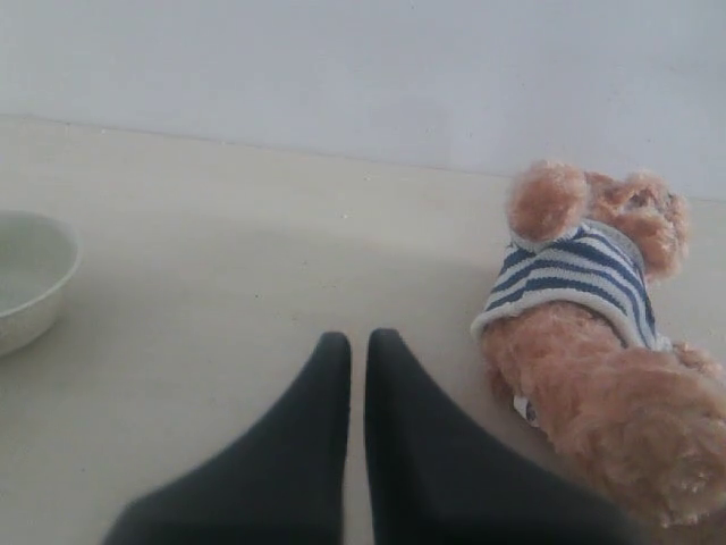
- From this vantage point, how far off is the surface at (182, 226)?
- The depth is 505 millimetres.
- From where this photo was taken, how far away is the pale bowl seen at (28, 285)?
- I'd estimate 387 millimetres.
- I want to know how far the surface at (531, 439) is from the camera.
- Around 338 millimetres.
